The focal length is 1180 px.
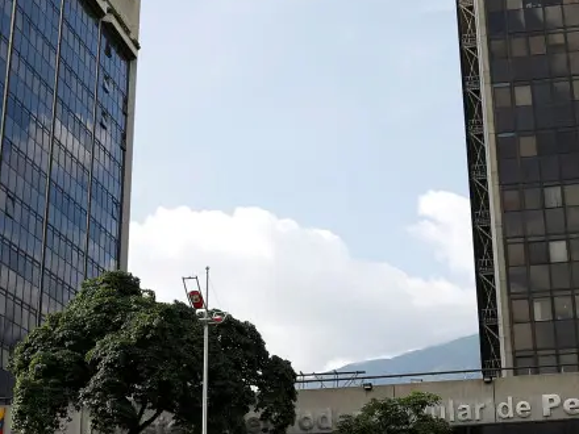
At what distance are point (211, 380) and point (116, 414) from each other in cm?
393

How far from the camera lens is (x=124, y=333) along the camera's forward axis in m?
46.3

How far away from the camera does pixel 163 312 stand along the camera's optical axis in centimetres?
4718

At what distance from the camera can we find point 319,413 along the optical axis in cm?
5685

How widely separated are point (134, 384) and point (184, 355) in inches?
95.7

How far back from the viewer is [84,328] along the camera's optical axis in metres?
48.4

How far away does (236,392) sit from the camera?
4799 centimetres

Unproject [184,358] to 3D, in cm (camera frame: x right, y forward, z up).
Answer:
(-405, 4623, -549)

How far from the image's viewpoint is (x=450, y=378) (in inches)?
2487

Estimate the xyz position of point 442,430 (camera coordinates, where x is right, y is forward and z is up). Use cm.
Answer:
(635, 4891, -882)

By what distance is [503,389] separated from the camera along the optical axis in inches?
2211

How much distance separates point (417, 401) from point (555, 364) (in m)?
33.0

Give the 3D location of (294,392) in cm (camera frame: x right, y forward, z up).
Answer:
(22, 5174, -764)

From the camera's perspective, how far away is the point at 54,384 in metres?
47.9

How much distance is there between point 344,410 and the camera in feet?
186
